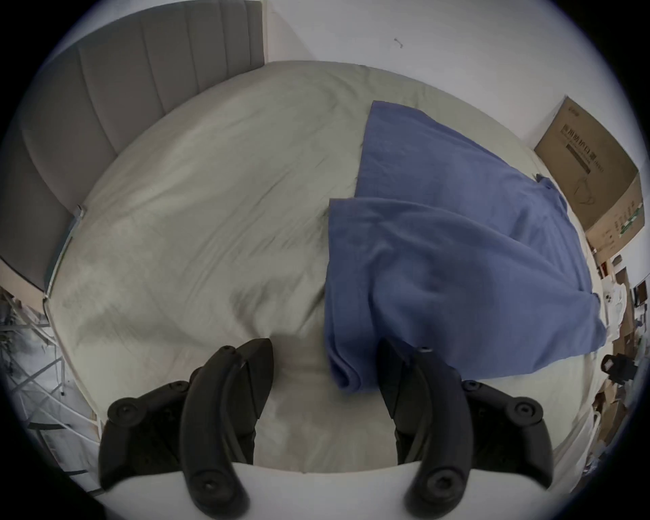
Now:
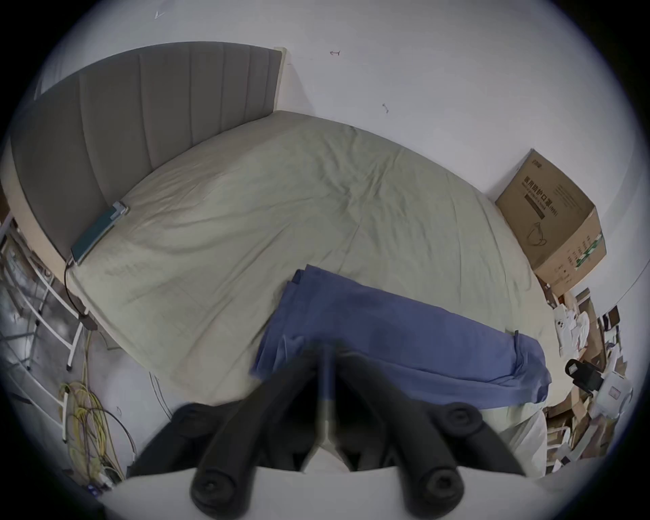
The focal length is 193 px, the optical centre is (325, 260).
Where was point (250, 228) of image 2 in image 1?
[217, 191]
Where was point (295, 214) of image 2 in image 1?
[298, 154]
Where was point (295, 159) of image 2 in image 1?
[294, 93]
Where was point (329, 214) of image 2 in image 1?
[358, 148]
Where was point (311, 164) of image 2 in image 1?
[317, 94]
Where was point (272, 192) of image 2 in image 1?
[258, 132]
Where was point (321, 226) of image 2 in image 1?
[347, 167]
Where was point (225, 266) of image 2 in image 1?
[172, 271]
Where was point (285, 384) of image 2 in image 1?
on the gripper
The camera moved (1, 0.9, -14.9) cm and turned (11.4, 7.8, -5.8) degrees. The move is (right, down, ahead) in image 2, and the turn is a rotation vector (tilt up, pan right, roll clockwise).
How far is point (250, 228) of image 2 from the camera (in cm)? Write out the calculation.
Same point in image 1: (217, 191)
Lens distortion: too large to triangulate
Estimated depth ~ 29.3 cm
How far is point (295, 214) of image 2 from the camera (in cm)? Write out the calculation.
Same point in image 1: (298, 154)
Lens distortion: too large to triangulate
Estimated depth ~ 33.5 cm
